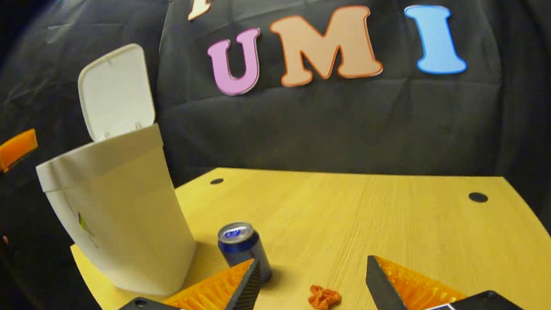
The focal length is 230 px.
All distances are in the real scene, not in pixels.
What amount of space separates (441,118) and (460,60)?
0.24 m

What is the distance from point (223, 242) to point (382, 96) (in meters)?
0.64

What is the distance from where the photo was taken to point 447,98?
1.702ft

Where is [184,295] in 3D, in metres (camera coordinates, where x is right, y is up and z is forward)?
(-0.051, -0.078, 0.087)

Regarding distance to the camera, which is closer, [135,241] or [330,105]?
[135,241]

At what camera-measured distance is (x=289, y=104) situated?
0.81 m

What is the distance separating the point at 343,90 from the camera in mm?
692

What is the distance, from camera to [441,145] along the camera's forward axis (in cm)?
56.9

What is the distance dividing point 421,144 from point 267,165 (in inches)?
23.41

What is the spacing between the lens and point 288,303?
24.7cm

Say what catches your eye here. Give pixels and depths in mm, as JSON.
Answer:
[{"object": "wooden desktop", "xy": [393, 217], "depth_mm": 413}, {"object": "garbage bin", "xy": [122, 217], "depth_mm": 227}, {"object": "pop can", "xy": [243, 245], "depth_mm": 259}, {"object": "crumpled paper", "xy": [324, 297], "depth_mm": 241}]

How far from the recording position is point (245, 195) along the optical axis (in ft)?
2.18

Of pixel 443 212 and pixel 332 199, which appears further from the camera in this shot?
pixel 332 199

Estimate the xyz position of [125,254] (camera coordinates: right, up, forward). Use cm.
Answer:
(-21.9, -14.2, 23.1)

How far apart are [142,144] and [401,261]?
0.45 m

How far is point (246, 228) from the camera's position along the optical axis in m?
0.28

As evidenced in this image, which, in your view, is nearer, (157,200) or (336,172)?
(157,200)

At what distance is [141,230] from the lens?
0.832 ft
